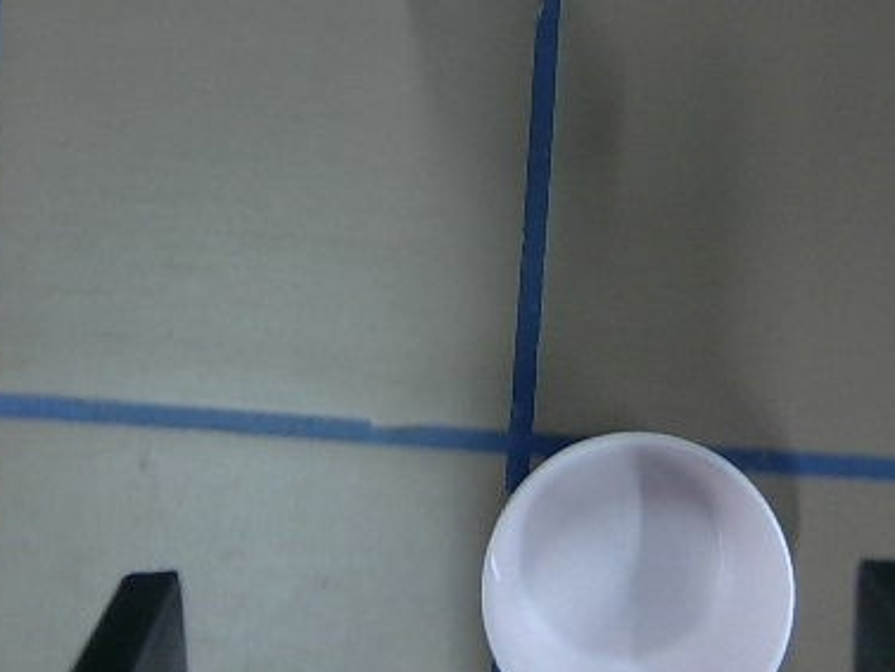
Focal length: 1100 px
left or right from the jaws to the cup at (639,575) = right
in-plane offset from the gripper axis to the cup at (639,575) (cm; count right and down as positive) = (8, 13)
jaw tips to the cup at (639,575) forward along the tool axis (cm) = 29
